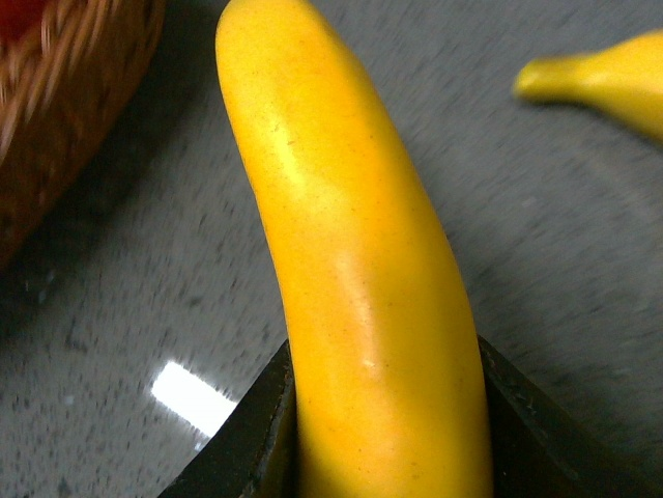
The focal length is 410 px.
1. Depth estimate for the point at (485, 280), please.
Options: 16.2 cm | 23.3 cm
16.2 cm
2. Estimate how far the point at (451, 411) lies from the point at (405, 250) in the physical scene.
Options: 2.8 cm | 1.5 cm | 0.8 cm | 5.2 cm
2.8 cm
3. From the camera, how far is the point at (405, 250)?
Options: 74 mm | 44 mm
74 mm
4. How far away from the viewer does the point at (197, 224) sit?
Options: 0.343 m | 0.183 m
0.183 m
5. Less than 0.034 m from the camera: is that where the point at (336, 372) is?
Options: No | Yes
No
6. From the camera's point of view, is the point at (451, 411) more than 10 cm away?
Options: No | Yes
No
